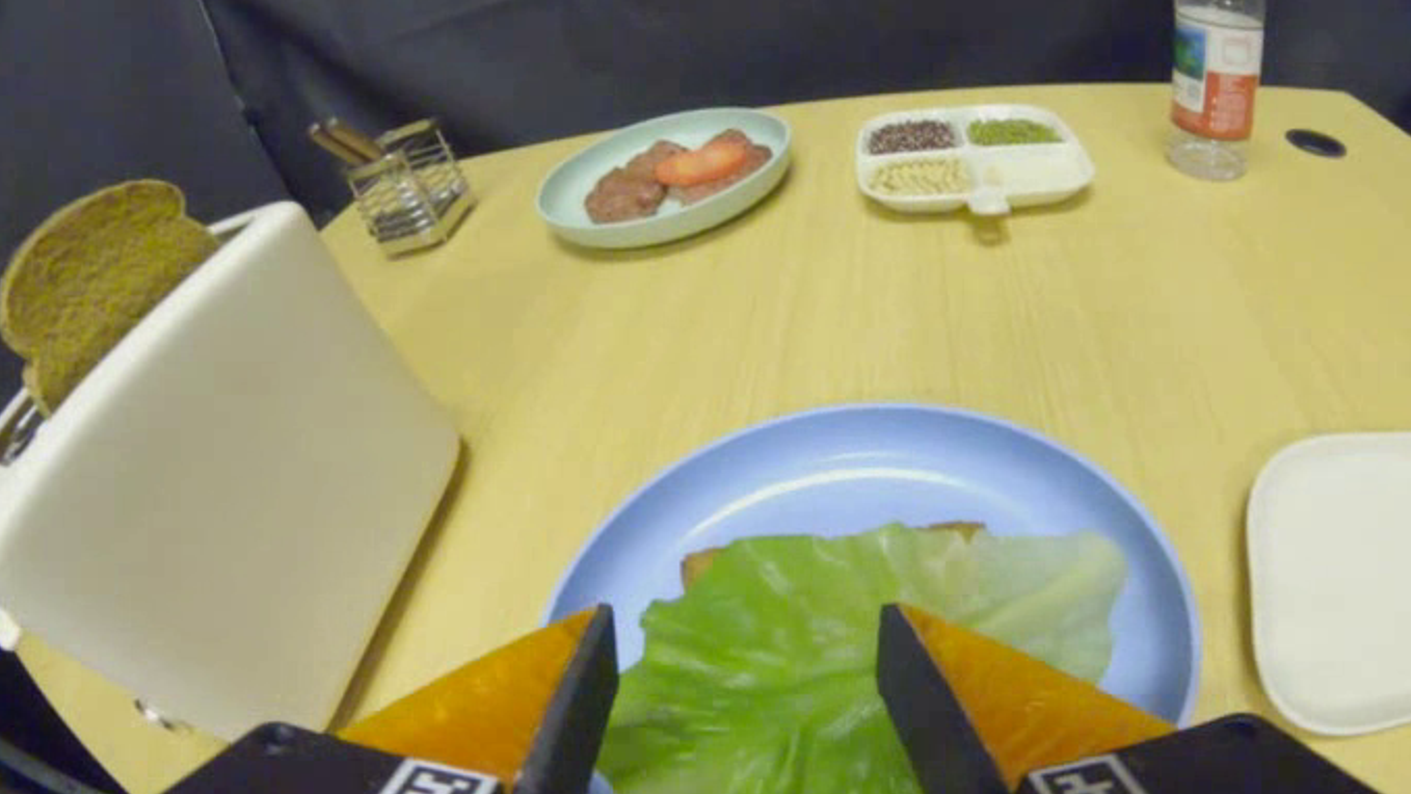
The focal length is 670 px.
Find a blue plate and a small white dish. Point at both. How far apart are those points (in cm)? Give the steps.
Blue plate: pixel (834, 470), depth ≈ 24.6 cm
Small white dish: pixel (686, 127), depth ≈ 58.0 cm
Gap in the image plane ≈ 28.5 cm
Depth gap = 58.0 − 24.6 = 33.4 cm
Straight-line distance = √(gap in the image plane² + depth gap²) = √(28.5² + 33.4²) = 43.9 cm
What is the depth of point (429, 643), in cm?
21.2
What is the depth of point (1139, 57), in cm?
63.7
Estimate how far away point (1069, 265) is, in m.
0.34
